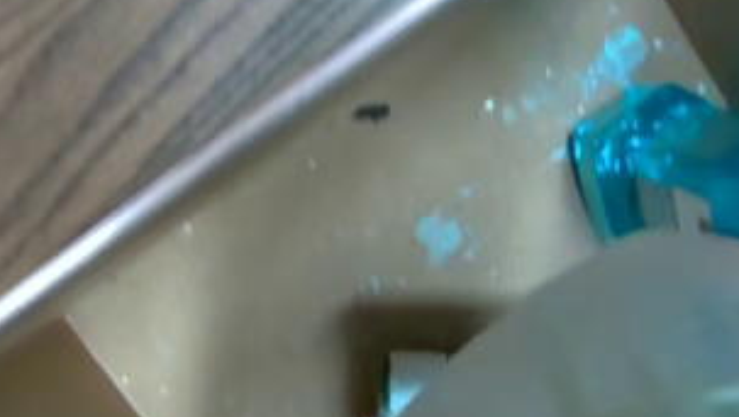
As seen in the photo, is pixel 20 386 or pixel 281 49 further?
pixel 281 49

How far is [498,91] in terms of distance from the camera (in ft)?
0.675

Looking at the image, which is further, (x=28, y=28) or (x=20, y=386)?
(x=28, y=28)

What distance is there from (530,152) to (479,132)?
0.56 inches

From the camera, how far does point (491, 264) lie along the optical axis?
0.696ft

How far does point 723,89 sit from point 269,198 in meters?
0.119

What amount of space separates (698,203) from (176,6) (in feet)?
0.475

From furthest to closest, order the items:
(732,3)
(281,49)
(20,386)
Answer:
(281,49) > (20,386) > (732,3)

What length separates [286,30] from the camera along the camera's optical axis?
20.9 centimetres

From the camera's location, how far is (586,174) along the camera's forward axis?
19.3cm

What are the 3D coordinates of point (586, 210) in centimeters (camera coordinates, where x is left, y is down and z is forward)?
(-5.6, 0.1, 20.6)

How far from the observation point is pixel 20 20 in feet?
0.703

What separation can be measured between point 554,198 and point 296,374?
86 mm

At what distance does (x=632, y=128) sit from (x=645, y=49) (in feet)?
0.130

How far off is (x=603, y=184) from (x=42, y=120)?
0.485ft

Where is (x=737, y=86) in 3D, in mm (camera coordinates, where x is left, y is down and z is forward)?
(-87, -28, 188)

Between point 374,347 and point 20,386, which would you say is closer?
point 20,386

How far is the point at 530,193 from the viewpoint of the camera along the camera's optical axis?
0.209m

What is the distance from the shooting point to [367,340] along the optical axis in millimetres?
218

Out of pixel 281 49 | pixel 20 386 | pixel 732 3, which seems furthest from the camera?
pixel 281 49

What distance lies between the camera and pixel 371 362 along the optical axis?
0.718 ft

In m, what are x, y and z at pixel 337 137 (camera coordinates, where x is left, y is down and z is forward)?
(0.008, -0.018, 0.211)

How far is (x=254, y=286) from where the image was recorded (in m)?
0.218
